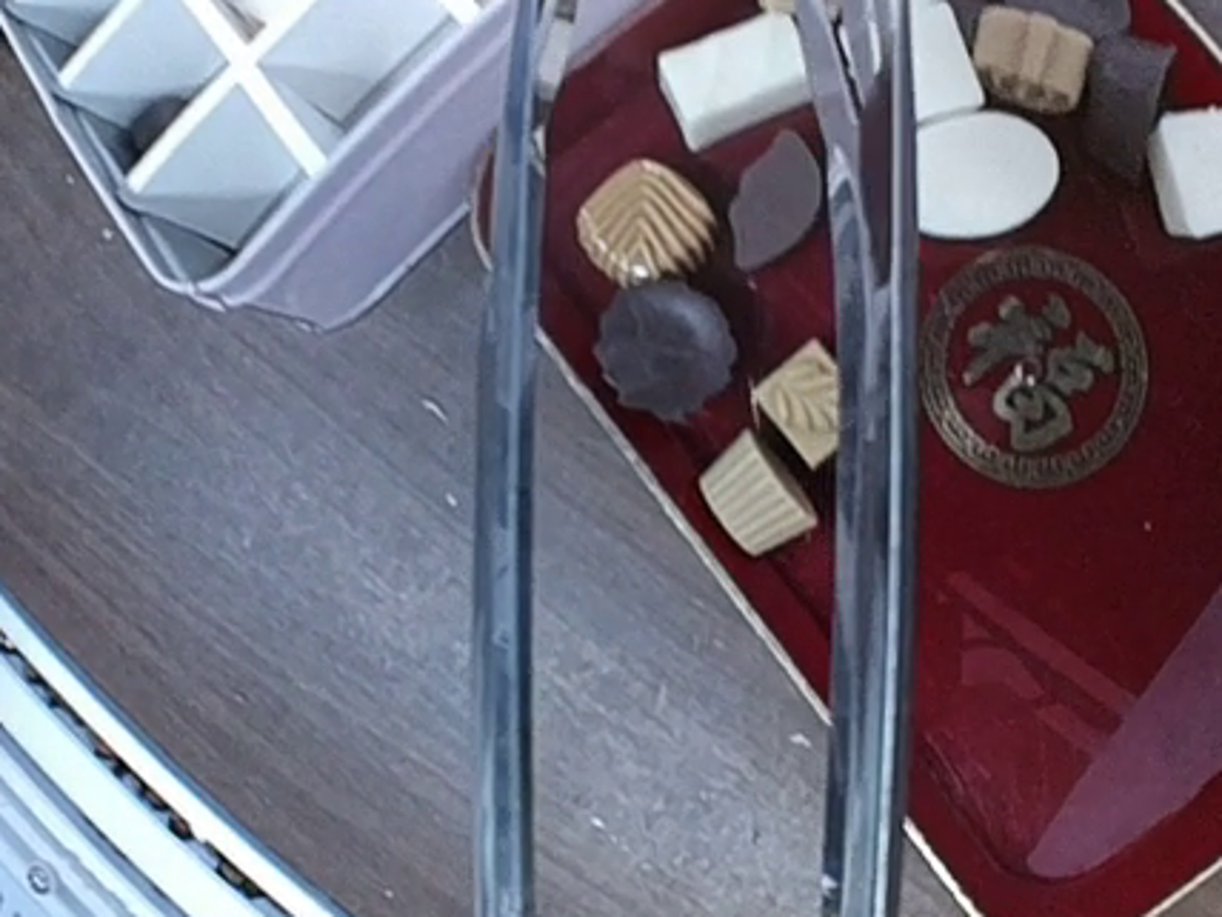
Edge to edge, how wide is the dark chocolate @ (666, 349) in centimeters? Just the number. 2.9
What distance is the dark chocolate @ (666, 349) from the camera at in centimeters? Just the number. 20.6
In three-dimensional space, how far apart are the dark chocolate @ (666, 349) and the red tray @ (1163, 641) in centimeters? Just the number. 13.4
